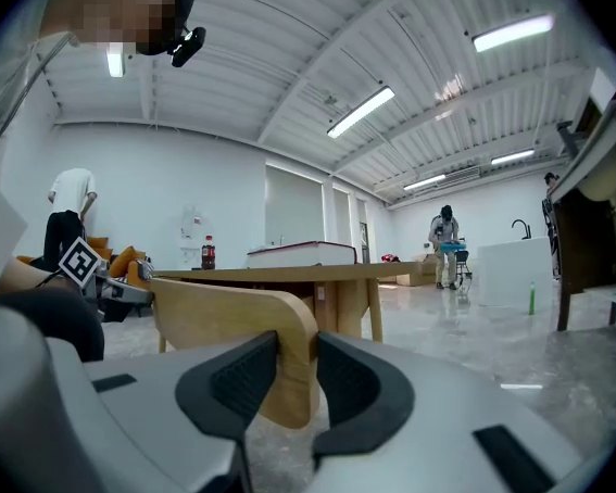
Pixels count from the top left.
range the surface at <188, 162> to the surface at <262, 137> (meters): 1.3
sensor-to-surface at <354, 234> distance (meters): 4.5
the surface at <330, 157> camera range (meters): 3.6
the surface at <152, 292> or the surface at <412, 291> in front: surface at <152, 292>
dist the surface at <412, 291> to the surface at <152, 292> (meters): 3.2
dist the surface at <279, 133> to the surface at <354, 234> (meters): 3.1
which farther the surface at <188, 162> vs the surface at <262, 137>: surface at <262, 137>
